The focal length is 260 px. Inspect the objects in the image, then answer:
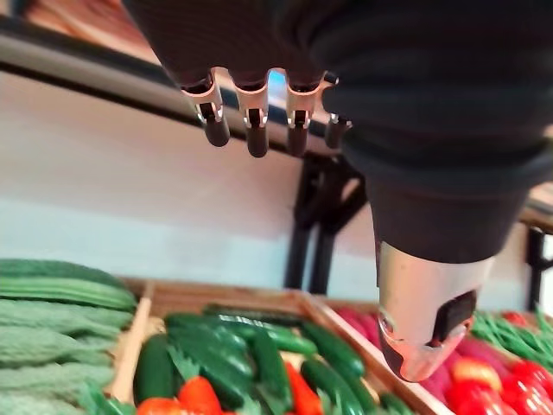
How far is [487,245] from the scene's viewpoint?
0.07 metres

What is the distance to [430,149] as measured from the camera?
6.0cm

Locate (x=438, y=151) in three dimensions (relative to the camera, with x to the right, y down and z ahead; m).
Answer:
(0.035, -0.015, 0.060)

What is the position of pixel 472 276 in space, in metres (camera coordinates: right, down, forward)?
(0.058, 0.019, 0.081)

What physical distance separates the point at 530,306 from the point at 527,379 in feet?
2.21

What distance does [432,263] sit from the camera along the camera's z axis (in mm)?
80

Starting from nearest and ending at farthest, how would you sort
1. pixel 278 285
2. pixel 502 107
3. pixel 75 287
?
1. pixel 502 107
2. pixel 75 287
3. pixel 278 285

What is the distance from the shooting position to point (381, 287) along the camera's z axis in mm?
102

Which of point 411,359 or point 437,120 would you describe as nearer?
point 437,120

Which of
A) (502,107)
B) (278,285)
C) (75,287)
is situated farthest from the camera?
(278,285)

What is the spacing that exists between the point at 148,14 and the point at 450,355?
0.66 metres

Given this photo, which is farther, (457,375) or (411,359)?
(457,375)

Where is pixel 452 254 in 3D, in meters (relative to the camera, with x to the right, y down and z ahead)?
(0.049, 0.011, 0.076)

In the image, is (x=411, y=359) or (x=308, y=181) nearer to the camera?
(x=411, y=359)

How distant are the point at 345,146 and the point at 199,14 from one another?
51 millimetres

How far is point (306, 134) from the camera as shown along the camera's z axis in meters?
0.18

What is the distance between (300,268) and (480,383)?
1.363 ft

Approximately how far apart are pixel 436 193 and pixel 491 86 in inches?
0.95

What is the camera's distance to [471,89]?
48mm

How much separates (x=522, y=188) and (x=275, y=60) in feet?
0.24

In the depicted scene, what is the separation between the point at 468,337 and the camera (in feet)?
1.99

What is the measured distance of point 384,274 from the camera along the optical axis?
0.319 feet

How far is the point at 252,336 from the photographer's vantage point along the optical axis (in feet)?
1.34
